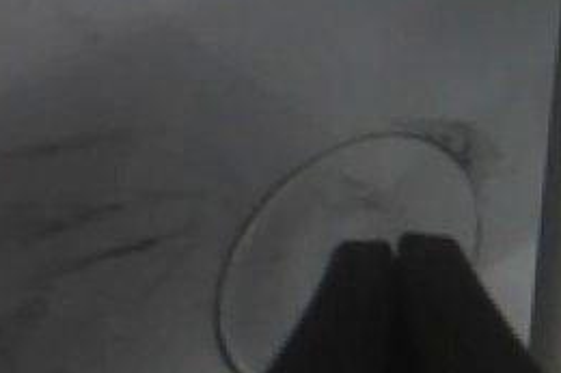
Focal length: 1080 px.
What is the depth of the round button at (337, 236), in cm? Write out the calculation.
True size ≈ 3.3 cm
Edge pixels: (219, 310), (457, 161)
Size in the image = √((457 - 219)² + (310 - 161)²) = 281 px
Distance from the camera = focal length × true size / size in the image = 1080 × 3.3 / 281 = 12.7 cm
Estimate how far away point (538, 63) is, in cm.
13.1
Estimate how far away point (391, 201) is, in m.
0.126
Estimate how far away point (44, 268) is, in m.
0.105
